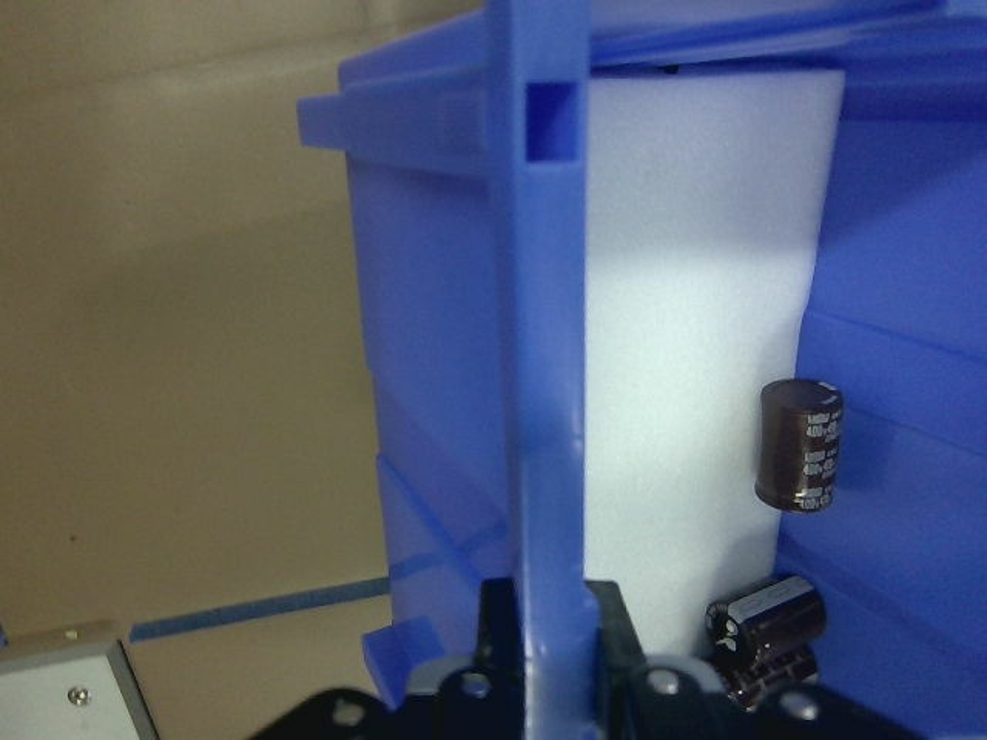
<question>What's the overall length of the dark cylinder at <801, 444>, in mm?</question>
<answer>Roughly 48 millimeters at its longest.</answer>
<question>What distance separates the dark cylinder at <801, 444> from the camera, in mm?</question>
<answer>Roughly 252 millimeters.</answer>
